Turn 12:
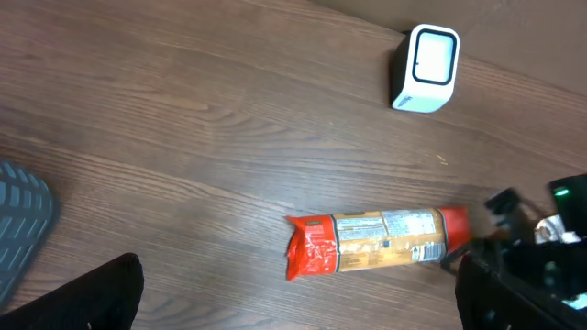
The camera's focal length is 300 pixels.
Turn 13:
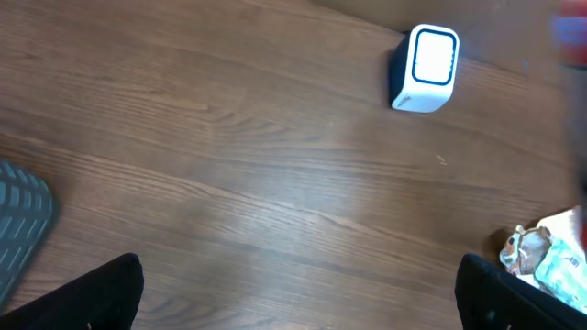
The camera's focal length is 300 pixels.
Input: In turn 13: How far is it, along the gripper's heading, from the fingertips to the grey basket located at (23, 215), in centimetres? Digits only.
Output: 19.3
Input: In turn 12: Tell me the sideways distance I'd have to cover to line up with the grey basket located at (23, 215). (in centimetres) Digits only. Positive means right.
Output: -29.6
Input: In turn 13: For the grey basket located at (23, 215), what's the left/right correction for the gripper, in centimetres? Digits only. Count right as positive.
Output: -29.6
